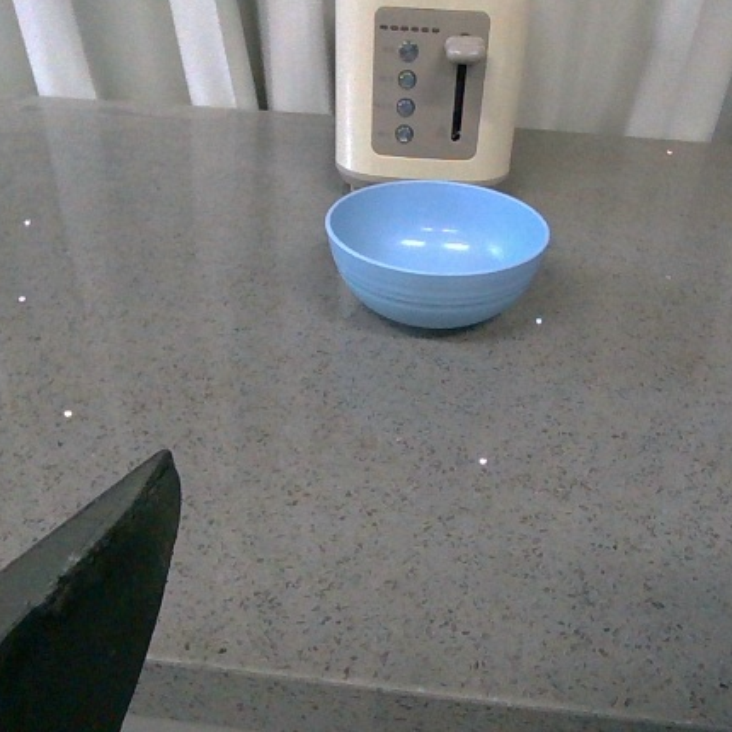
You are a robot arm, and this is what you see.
How far away is the blue bowl at (436, 254) from the hand's fingertips? No need to be exact. -> around 389 millimetres
